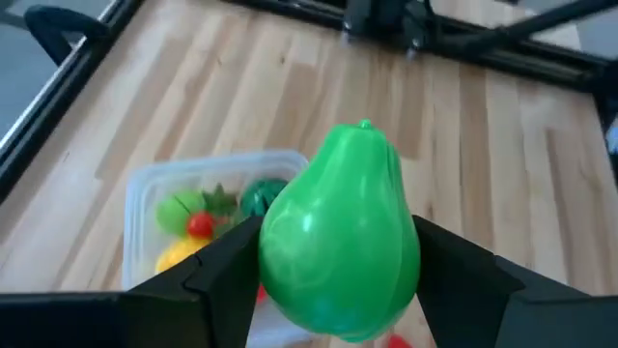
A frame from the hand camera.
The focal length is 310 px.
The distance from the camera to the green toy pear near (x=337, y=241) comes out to 8 cm.
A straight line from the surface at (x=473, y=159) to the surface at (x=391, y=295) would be 40 cm long.
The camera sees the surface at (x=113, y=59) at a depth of 41 cm.
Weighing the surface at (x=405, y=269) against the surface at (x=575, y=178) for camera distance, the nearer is the surface at (x=405, y=269).
